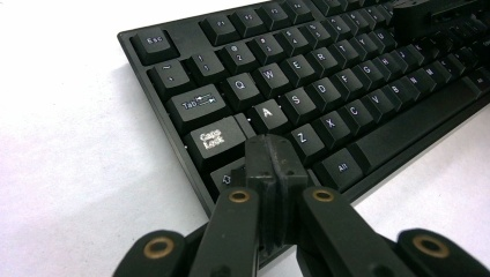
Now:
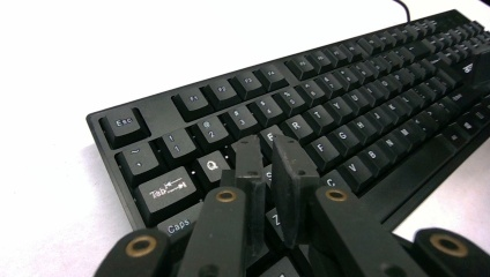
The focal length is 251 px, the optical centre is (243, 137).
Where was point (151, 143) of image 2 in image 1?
[182, 62]
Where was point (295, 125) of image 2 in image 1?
[320, 56]
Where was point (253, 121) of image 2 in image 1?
[280, 49]
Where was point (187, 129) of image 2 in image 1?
[215, 53]
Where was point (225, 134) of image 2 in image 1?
[252, 59]
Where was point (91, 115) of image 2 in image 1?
[122, 34]
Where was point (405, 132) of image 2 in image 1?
[429, 71]
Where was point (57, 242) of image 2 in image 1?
[96, 149]
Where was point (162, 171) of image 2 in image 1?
[193, 87]
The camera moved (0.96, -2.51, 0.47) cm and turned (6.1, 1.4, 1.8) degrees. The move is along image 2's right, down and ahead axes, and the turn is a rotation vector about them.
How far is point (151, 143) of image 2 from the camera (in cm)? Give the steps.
In image 1: (182, 62)
Lens distortion: small
Corrected for the turn = (182, 62) rotated by (-6.1, -1.4, -1.8) degrees = (175, 92)
Disparity in y = 92 − 143 = -51 px
Pixels from centre = 92 − 137 = -45 px
Depth = (focal length × move down − pixels from centre × move ahead) / disparity = (251 × (-2.51) − (-45) × 0.47) / (-51) = (-630.01 − (-21.15)) / (-51) = -608.86 / (-51) = 11.9 cm
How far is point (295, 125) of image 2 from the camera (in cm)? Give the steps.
In image 1: (320, 56)
Lens distortion: small
Corrected for the turn = (320, 56) rotated by (-6.1, -1.4, -1.8) degrees = (309, 83)
Disparity in y = 83 − 125 = -42 px
Pixels from centre = 83 − 137 = -54 px
Depth = (focal length × move down − pixels from centre × move ahead) / disparity = (251 × (-2.51) − (-54) × 0.47) / (-42) = (-630.01 − (-25.38)) / (-42) = -604.63 / (-42) = 14.4 cm
